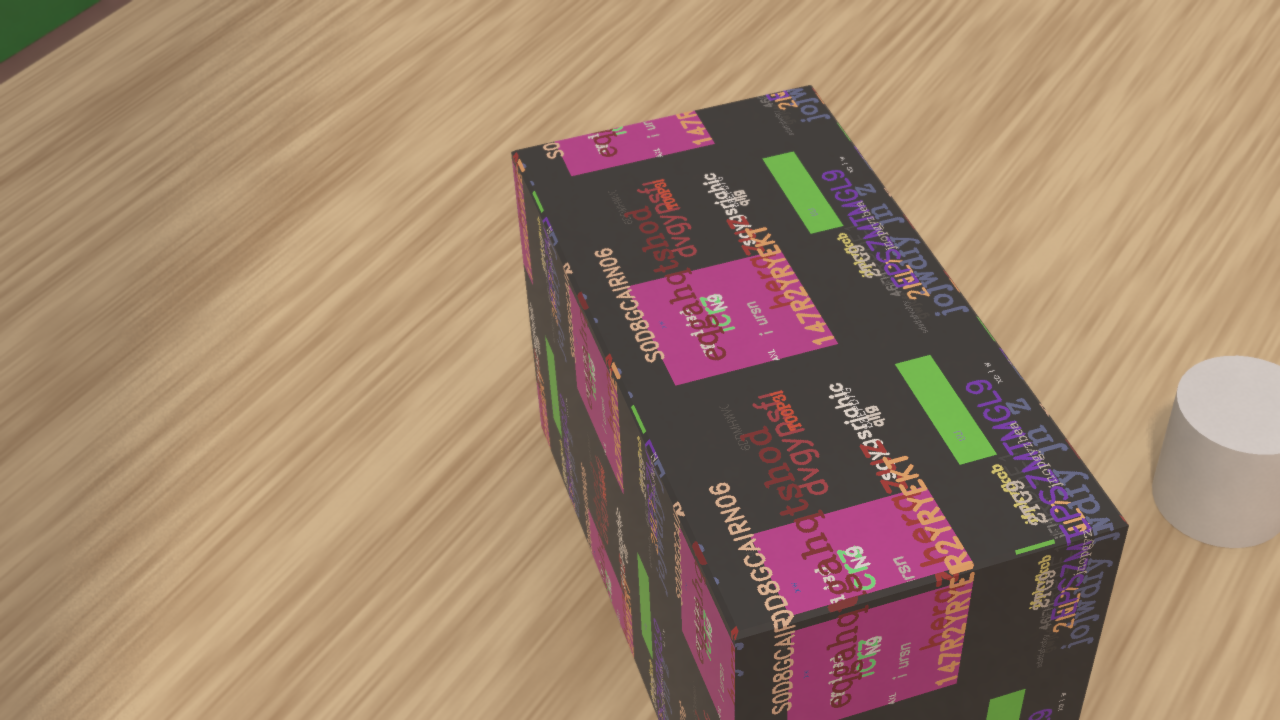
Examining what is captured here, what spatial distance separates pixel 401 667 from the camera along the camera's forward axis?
32.4cm

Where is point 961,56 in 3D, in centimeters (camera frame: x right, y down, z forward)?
(9.2, -8.7, 47.1)

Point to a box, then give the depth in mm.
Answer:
[799,433], 259 mm

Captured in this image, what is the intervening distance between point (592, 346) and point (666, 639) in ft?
0.170

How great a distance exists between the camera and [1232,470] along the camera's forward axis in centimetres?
32.3

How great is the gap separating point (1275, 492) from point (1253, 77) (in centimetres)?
17.4

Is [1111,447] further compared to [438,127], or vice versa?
[438,127]

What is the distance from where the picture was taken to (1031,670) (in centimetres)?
26.3

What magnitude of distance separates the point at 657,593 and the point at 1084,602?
71mm

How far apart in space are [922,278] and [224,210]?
217 mm

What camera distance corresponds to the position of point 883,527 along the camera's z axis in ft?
0.803

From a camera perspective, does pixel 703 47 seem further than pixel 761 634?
Yes

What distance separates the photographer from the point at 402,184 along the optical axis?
1.434ft

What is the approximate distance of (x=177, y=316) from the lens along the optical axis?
40.2cm

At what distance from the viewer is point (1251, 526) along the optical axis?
33.3 centimetres

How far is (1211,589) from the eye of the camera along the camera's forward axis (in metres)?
0.331

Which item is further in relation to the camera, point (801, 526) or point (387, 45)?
point (387, 45)

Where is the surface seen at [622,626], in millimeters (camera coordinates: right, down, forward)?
(-3, 53, 327)
